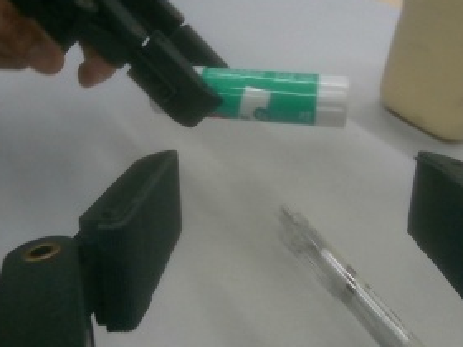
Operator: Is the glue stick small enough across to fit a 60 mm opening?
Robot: Yes
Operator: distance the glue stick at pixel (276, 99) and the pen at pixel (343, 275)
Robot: Approximately 100 mm
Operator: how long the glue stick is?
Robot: Approximately 60 mm
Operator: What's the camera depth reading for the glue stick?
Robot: Approximately 166 mm
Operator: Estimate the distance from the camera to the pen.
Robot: Approximately 190 mm
